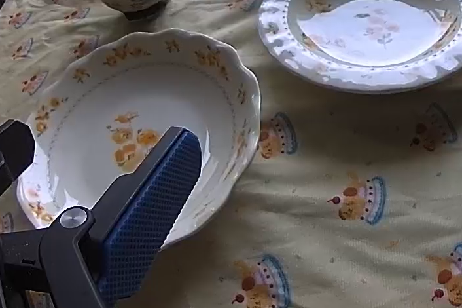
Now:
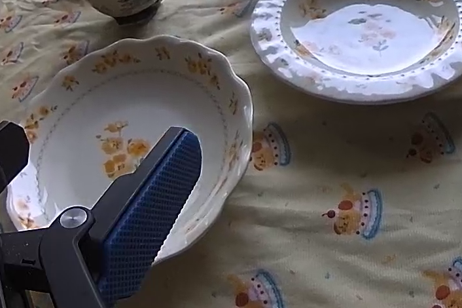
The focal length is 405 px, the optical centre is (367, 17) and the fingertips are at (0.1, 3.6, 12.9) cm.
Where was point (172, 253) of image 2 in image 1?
[181, 236]
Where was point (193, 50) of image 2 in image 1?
[202, 42]
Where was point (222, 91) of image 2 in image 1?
[231, 82]
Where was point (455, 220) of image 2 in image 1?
[457, 206]
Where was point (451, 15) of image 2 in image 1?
[453, 9]
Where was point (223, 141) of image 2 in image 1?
[231, 130]
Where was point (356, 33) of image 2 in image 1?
[361, 26]
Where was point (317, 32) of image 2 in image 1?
[323, 25]
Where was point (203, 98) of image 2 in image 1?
[212, 89]
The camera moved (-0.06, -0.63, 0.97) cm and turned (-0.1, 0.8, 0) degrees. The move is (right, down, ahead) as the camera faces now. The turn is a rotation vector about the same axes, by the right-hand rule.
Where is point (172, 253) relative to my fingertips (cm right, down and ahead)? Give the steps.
Same point in image 1: (181, 236)
Lens distortion: too large to triangulate
Depth by eye: about 17.7 cm
Right of the camera: about -10.8 cm
Down from the camera: about 13.1 cm
From the fingertips = (right, down, depth) - fingertips = (-10.8, 13.1, 17.7) - (0.1, 3.6, 12.9) = (-10.9, 9.5, 4.8) cm
Between the fingers? no
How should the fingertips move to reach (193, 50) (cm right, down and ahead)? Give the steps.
Same point in image 1: (202, 42)
Lens distortion: too large to triangulate
Depth by eye: about 31.3 cm
Right of the camera: about -14.4 cm
Down from the camera: about 2.7 cm
From the fingertips = (right, down, depth) - fingertips = (-14.4, 2.7, 31.3) - (0.1, 3.6, 12.9) = (-14.5, -0.9, 18.4) cm
Between the fingers? no
